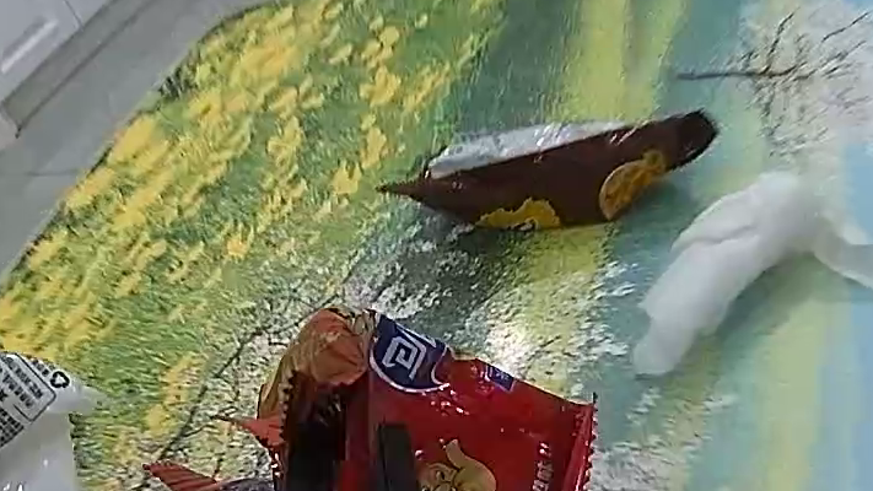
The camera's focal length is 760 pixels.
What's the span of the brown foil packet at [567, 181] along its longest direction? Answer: 4 inches
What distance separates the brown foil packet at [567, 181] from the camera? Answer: 10 inches
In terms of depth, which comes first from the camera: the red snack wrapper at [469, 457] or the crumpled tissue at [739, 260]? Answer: the red snack wrapper
